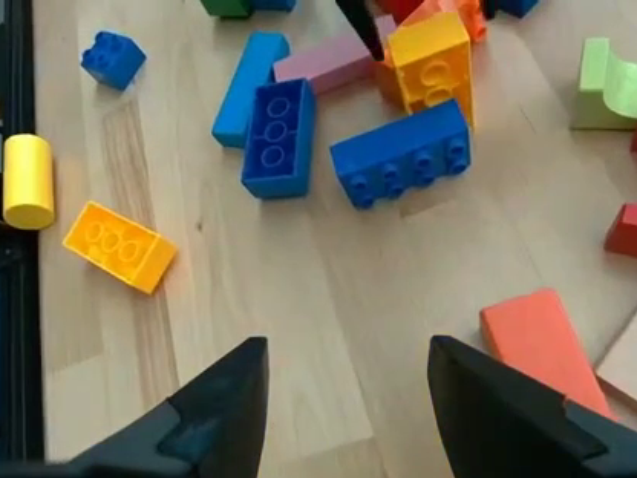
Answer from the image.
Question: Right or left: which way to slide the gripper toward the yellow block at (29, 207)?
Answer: left

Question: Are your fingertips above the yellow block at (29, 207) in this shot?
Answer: no

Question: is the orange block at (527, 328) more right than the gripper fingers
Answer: yes

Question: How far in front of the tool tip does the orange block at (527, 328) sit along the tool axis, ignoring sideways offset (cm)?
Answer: 7.7 centimeters

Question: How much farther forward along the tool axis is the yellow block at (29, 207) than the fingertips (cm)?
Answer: 22.1 centimeters

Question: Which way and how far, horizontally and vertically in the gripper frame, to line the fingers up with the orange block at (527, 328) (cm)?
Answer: 7.2 centimeters right, 3.0 centimeters down

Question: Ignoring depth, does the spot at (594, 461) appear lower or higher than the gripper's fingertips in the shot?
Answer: lower

